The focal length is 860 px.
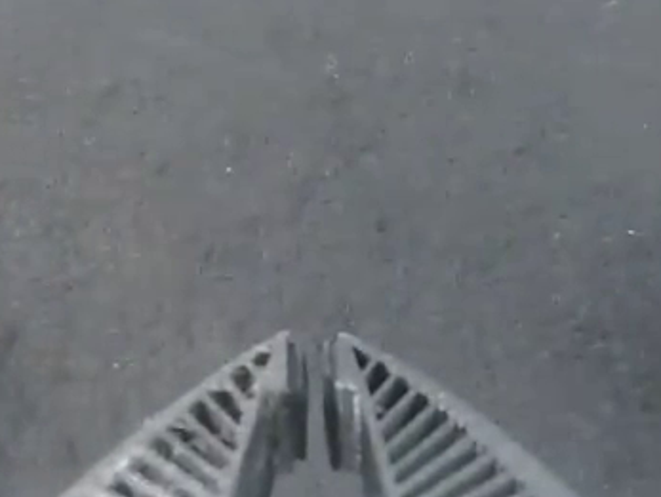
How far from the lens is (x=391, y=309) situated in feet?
0.823

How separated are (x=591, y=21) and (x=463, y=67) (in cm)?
4.5

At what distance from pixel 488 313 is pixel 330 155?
0.075 metres

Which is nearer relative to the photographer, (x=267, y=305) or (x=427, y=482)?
(x=427, y=482)

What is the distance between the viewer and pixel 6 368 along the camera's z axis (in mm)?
267

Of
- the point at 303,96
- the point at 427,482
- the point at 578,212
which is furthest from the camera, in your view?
the point at 303,96

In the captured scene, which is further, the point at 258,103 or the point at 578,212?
the point at 258,103

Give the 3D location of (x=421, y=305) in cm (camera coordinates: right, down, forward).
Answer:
(2.7, 1.7, 24.9)

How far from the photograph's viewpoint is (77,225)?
286 millimetres

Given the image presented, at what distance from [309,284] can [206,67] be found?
3.72 inches

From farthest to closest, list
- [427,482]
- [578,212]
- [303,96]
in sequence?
[303,96] > [578,212] > [427,482]

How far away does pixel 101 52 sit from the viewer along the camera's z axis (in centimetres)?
31.7

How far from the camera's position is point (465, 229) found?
257 mm

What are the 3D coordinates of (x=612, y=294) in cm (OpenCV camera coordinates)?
(7.9, 1.3, 24.0)

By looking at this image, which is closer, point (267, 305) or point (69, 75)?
point (267, 305)

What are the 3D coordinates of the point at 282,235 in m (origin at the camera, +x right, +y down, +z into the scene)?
(-0.015, -0.004, 0.269)

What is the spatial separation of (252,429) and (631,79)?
0.204 meters

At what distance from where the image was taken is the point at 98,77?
31.2 cm

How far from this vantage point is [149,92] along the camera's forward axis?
305 millimetres

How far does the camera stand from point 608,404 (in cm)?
22.7

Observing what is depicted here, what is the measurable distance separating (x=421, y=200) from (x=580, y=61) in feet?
0.231

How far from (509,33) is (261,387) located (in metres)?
0.201

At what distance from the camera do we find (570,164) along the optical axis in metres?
0.260
